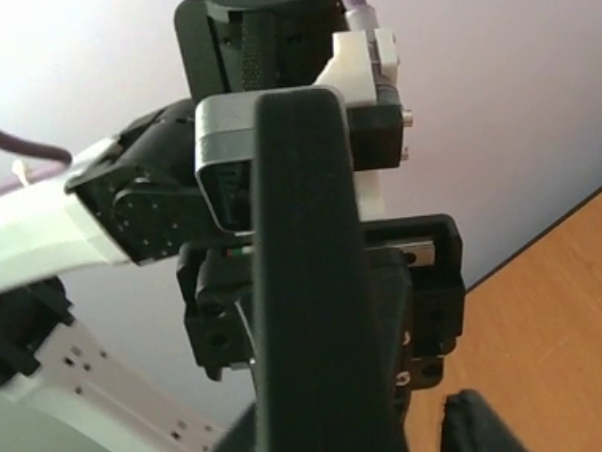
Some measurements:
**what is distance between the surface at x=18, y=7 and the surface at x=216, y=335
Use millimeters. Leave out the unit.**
610

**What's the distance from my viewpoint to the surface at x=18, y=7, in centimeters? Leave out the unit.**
69

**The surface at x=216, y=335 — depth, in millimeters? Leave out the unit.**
227

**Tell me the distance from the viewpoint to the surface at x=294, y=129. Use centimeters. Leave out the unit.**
9

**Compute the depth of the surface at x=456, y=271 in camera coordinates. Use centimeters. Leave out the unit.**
23

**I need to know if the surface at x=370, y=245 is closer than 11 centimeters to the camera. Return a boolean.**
False

